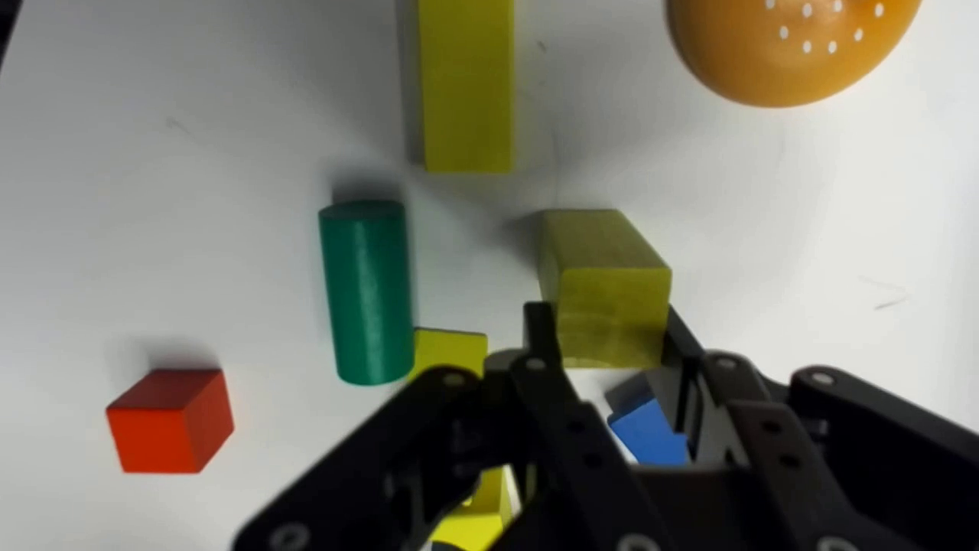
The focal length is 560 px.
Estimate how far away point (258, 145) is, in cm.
19.1
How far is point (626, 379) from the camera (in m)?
0.217
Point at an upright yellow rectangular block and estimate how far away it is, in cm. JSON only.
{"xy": [615, 307], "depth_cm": 14.6}
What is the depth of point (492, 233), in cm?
20.0
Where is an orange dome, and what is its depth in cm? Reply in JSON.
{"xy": [788, 45], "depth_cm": 16.0}
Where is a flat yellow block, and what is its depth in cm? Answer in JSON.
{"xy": [468, 92], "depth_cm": 16.0}
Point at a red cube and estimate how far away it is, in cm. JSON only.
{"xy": [165, 429], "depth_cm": 19.7}
